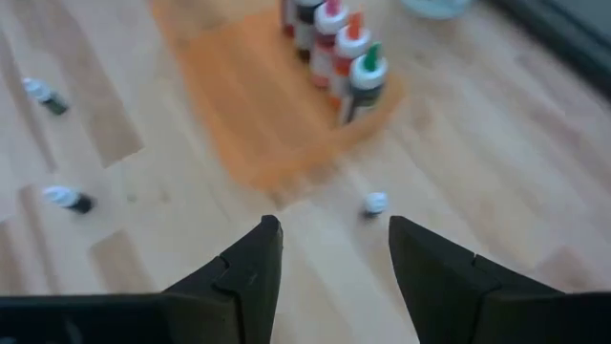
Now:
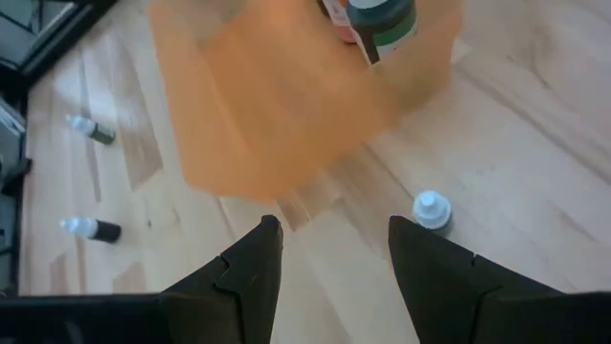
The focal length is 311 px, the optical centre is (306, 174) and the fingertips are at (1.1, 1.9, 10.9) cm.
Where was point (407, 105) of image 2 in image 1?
[357, 138]
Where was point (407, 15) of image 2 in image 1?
[380, 95]
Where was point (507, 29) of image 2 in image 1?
[410, 105]
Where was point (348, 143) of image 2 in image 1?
[320, 158]
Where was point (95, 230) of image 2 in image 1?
[77, 201]
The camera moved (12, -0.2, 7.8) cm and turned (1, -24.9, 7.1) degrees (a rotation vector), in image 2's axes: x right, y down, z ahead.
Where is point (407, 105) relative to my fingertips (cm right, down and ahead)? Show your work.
Same point in image 1: (357, 138)
Lens distortion: small
Without the rotation = (357, 138) rotated by (-1, 24.9, -7.1) degrees = (511, 121)
Disparity in x = 511 − 407 = 104 px
Pixels from centre = 511 − 306 = 205 px
Depth = (focal length × move right − pixels from centre × move ahead) / disparity = (311 × 12 − 205 × 7.8) / 104 = (3732 − 1599) / 104 = 2133 / 104 = 20.5 cm
Right of the camera = (x − centre x) × depth / focal length = (407 − 306) × 20.5 / 311 = 6.7 cm
Down from the camera = (y − centre y) × depth / focal length = (105 − 174) × 20.5 / 311 = -4.5 cm
Offset = (right, down, depth) − fingertips = (6.7, -4.5, 20.5) − (1.1, 1.9, 10.9) = (5.6, -6.4, 9.6) cm
Between the fingers? no
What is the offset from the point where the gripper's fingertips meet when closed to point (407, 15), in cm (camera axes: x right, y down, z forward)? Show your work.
Same point in image 1: (380, 95)
Lens distortion: small
Without the rotation = (380, 95) rotated by (-1, 24.9, -7.1) degrees = (536, 63)
Disparity in x = 536 − 407 = 129 px
Pixels from centre = 536 − 306 = 230 px
Depth = (focal length × move right − pixels from centre × move ahead) / disparity = (311 × 12 − 230 × 7.8) / 129 = (3732 − 1794) / 129 = 1938 / 129 = 15.0 cm
Right of the camera = (x − centre x) × depth / focal length = (407 − 306) × 15.0 / 311 = 4.9 cm
Down from the camera = (y − centre y) × depth / focal length = (15 − 174) × 15.0 / 311 = -7.7 cm
Offset = (right, down, depth) − fingertips = (4.9, -7.7, 15.0) − (1.1, 1.9, 10.9) = (3.8, -9.6, 4.1) cm
Between the fingers? no
